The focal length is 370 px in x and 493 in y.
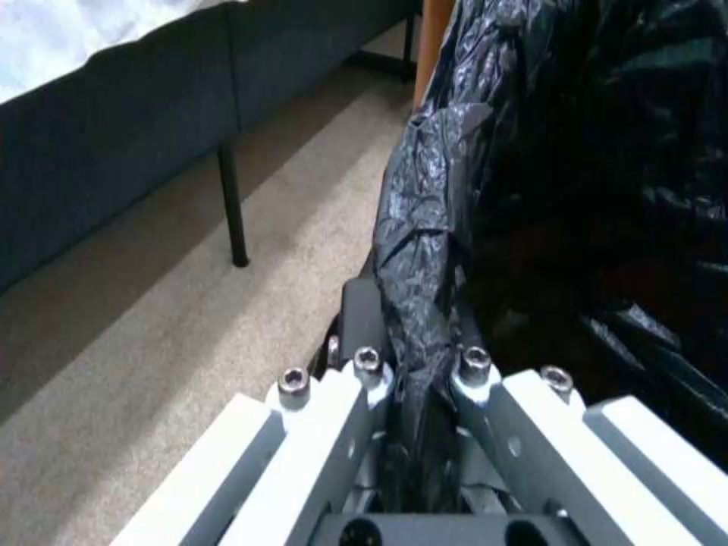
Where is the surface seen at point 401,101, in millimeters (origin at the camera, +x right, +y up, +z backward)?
(129, 428, -1244)

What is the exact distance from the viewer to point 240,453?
2.82 inches

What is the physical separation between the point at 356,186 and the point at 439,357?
2.616 feet

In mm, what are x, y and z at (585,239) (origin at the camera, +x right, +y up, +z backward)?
(118, 13, -197)

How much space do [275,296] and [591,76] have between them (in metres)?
0.537

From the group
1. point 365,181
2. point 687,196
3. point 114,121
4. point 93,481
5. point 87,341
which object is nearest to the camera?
point 687,196

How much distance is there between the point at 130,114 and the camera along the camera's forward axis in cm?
38.2

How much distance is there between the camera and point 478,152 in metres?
0.132

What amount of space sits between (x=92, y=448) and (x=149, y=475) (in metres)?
0.083

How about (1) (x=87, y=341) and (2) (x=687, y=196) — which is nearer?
(2) (x=687, y=196)

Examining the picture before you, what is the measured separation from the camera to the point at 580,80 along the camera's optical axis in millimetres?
167

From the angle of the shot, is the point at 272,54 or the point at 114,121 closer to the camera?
the point at 114,121

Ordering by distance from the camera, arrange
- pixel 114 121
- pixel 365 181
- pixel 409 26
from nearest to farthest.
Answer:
pixel 114 121
pixel 365 181
pixel 409 26

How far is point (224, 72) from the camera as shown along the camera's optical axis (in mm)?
493

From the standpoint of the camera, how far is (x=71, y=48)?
267 millimetres

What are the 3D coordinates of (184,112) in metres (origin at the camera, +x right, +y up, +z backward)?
(-0.216, 0.144, -0.448)

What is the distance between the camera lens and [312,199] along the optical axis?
0.824 metres

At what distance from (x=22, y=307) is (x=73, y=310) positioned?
0.078 meters

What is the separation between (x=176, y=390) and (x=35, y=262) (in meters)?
0.216

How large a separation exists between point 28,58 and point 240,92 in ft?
1.005

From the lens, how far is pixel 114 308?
1.928 feet

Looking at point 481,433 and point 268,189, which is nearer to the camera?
point 481,433

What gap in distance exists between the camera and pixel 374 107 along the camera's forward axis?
1.190 meters
